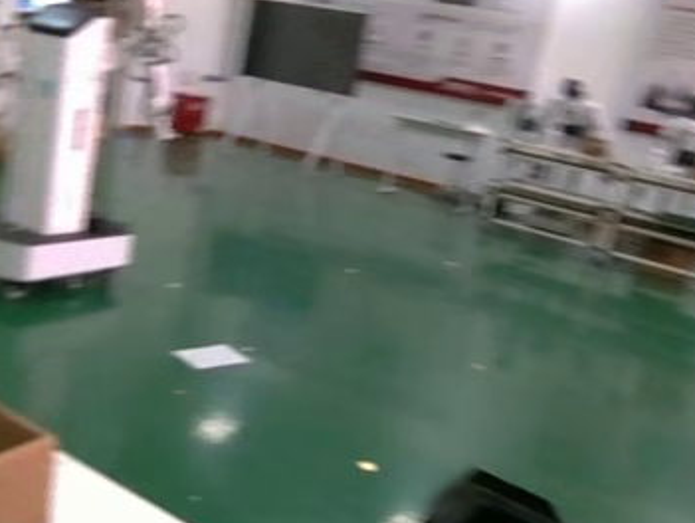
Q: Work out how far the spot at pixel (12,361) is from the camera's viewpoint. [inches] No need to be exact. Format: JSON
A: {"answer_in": 102}
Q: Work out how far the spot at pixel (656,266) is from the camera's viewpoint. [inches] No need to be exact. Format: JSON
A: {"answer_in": 228}
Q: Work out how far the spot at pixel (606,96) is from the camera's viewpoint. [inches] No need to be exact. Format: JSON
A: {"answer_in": 251}
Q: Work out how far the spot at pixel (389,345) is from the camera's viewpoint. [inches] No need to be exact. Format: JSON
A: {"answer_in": 135}
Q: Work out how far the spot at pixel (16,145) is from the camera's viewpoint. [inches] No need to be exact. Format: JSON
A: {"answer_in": 122}
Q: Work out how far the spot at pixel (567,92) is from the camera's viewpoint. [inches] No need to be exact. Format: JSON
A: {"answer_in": 249}
